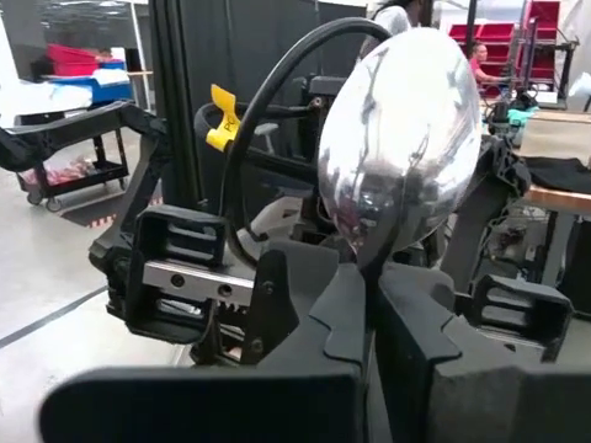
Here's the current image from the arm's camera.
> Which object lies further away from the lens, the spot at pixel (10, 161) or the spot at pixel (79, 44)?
the spot at pixel (79, 44)
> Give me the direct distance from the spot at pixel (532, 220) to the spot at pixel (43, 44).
around 5.10 meters
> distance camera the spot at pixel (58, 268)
around 2.82 meters
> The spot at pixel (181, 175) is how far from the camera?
around 0.55 meters
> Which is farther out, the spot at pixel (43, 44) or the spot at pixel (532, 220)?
the spot at pixel (43, 44)
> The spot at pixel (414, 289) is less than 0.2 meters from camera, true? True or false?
true
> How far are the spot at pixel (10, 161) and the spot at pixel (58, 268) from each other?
around 2.55 meters
